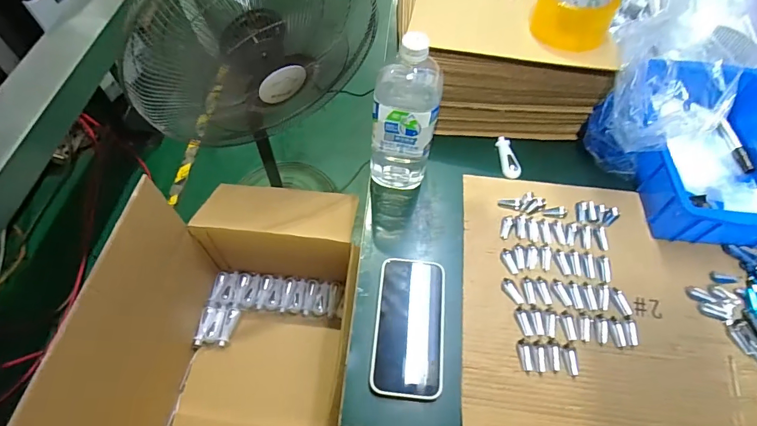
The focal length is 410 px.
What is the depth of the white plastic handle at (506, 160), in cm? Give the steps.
Edge pixels: (500, 136), (514, 179)
True size across the view: about 7.1 cm
Apparent size = sqrt((514 - 500)^2 + (179 - 136)^2) = 45 px
Depth = focal length * true size / apparent size = 410 * 7.1 / 45 = 64.7 cm
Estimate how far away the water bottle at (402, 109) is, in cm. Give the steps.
Edge pixels: (421, 31), (390, 188)
True size across the view: about 21.0 cm
Apparent size = sqrt((421 - 390)^2 + (188 - 31)^2) = 160 px
Depth = focal length * true size / apparent size = 410 * 21.0 / 160 = 53.8 cm
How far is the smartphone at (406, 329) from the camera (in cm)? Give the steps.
Edge pixels: (417, 260), (403, 398)
True size across the view: about 16.7 cm
Apparent size = sqrt((417 - 403)^2 + (398 - 260)^2) = 139 px
Depth = focal length * true size / apparent size = 410 * 16.7 / 139 = 49.3 cm
